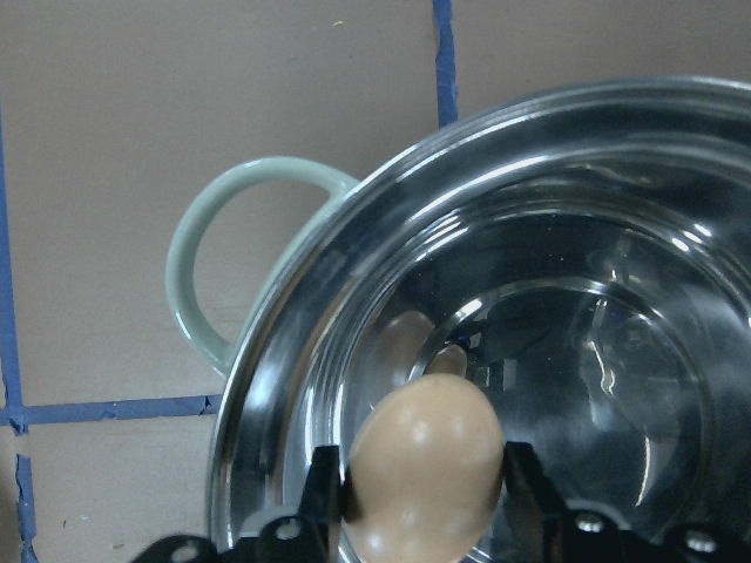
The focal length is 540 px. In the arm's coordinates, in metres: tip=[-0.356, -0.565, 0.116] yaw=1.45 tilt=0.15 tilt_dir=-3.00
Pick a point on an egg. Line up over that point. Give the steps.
Egg: pixel (426, 454)
Spot straight below the gripper: (420, 478)
Offset right in the image ≈ 0.001 m
Offset up in the image ≈ 0.012 m
Image right, in the arm's axes = (cos(yaw), sin(yaw)) = (cos(1.45), sin(1.45)) = (0.121, 0.993)
Image up, in the arm's axes = (-sin(yaw), cos(yaw)) = (-0.993, 0.121)
Move = offset right * image right + offset up * image up = 0.001 * (0.121, 0.993) + 0.012 * (-0.993, 0.121) = (-0.012, 0.002) m
New position = tip + move = (-0.356, -0.565) + (-0.012, 0.002) = (-0.368, -0.563) m
Distance to move = sqrt((-0.012)^2 + 0.002^2) = 0.012 m
Lined up before moving (within 0.02 m)? 0.012 < 0.02, so yes
